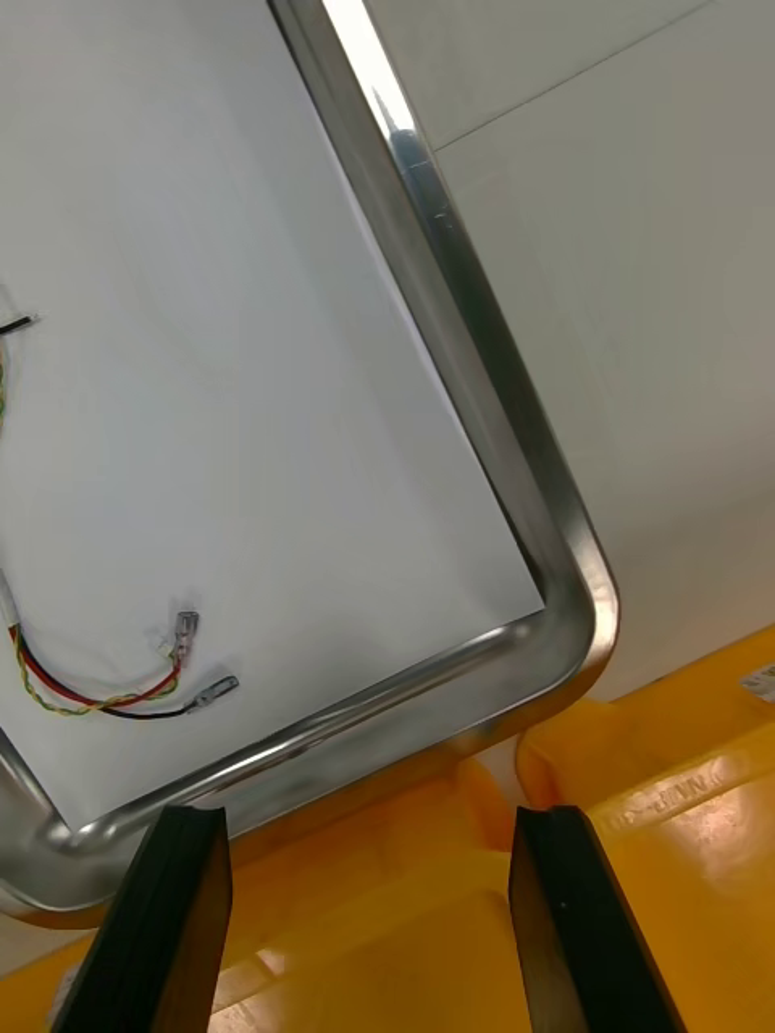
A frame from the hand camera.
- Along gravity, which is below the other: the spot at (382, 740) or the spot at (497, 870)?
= spot at (382, 740)
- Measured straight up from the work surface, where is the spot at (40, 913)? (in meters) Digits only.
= 0.03
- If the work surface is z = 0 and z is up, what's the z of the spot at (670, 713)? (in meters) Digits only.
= 0.03
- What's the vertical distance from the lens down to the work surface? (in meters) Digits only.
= 0.23
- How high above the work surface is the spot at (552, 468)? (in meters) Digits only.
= 0.03
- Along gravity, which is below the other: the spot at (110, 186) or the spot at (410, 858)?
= spot at (110, 186)
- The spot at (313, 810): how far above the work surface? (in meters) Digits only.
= 0.03
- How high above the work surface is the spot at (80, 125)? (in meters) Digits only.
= 0.00
